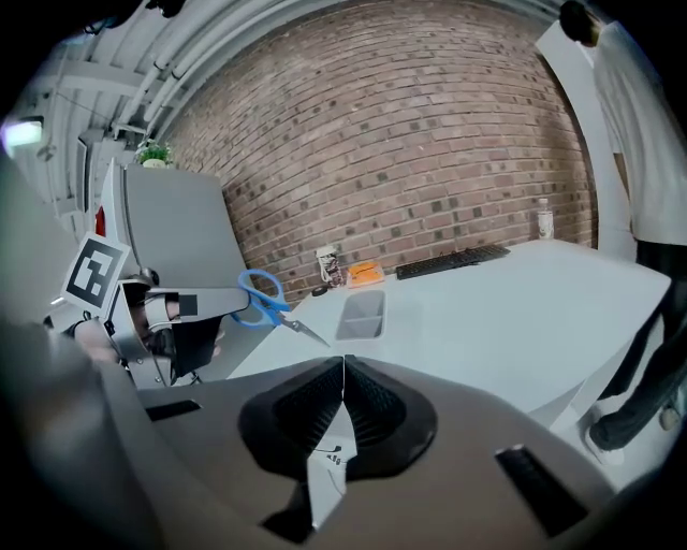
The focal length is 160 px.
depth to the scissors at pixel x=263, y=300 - 18 cm
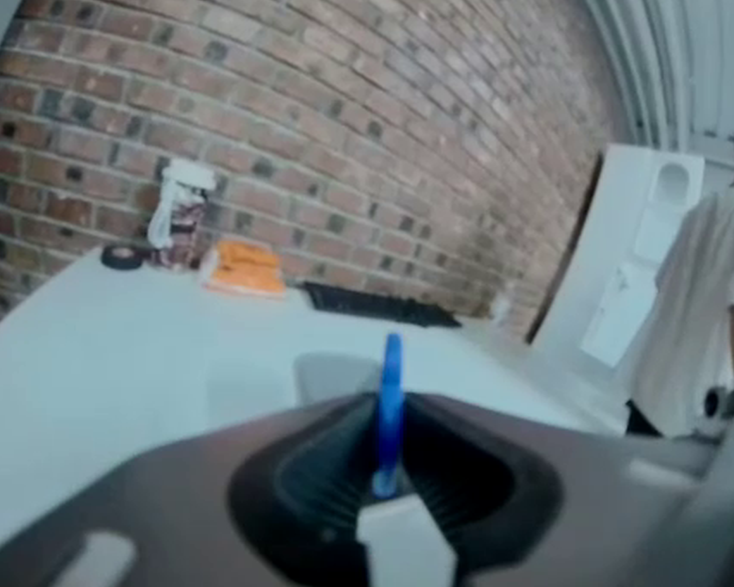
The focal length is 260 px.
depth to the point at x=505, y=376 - 52 cm
